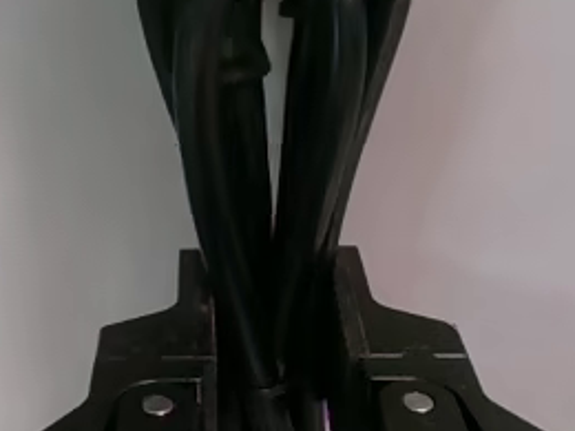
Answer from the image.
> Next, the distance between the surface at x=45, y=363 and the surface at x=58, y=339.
0.9 centimetres
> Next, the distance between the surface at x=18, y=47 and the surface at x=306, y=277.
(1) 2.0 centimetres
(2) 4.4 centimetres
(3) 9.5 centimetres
3
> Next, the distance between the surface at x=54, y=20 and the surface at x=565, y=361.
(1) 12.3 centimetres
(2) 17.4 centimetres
1
